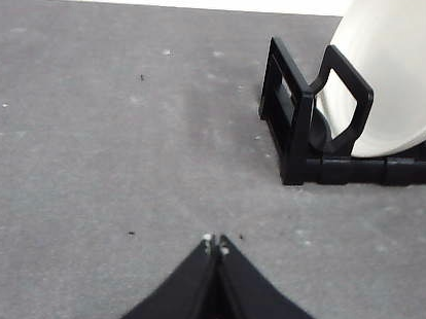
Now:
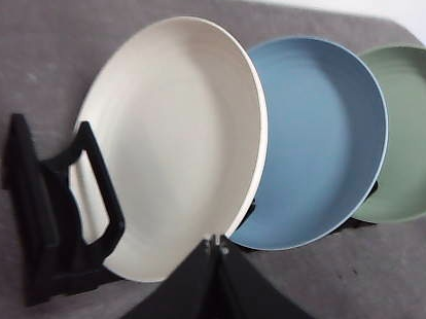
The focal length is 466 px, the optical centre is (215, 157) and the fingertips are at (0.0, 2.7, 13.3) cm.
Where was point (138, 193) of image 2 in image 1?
[382, 101]
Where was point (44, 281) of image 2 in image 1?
[298, 162]
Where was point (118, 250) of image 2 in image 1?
[363, 141]
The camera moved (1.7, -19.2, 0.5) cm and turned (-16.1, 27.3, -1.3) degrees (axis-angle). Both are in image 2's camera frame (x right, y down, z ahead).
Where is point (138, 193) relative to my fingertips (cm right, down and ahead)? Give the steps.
In image 1: (382, 101)
Lens distortion: small
With the camera's turn undone = (382, 101) rotated by (16.1, -27.3, 1.3) degrees = (158, -34)
Parallax in y = -34 - 193 = -227 px
Pixels from centre = -34 - 157 = -191 px
Depth = (focal length * move down - pixels from centre * move ahead) / parallax = (466 * (-19.2) - (-191) * 0.5) / (-227) = (-8947.2 - (-95.5)) / (-227) = -8851.7 / (-227) = 39.0 cm
Right of the camera = (x - centre x) * depth / focal length = (138 - 215) * 39.0 / 466 = -6.4 cm
Down from the camera = (y - centre y) * depth / focal length = (193 - 157) * 39.0 / 466 = 3.0 cm
Offset = (right, down, depth) - fingertips = (-6.4, 3.0, 39.0) - (0.0, 2.7, 13.3) = (-6.4, 0.3, 25.7) cm
Would closing now pinch that exact spot? no
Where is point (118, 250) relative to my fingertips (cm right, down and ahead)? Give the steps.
In image 1: (363, 141)
Lens distortion: small
With the camera's turn undone = (363, 141) rotated by (16.1, -27.3, 1.3) degrees = (138, 6)
Parallax in y = 6 - 250 = -244 px
Pixels from centre = 6 - 157 = -151 px
Depth = (focal length * move down - pixels from centre * move ahead) / parallax = (466 * (-19.2) - (-151) * 0.5) / (-244) = (-8947.2 - (-75.5)) / (-244) = -8871.7 / (-244) = 36.4 cm
Right of the camera = (x - centre x) * depth / focal length = (118 - 215) * 36.4 / 466 = -7.6 cm
Down from the camera = (y - centre y) * depth / focal length = (250 - 157) * 36.4 / 466 = 7.3 cm
Offset = (right, down, depth) - fingertips = (-7.6, 7.3, 36.4) - (0.0, 2.7, 13.3) = (-7.6, 4.6, 23.1) cm
Would closing now pinch that exact spot? no
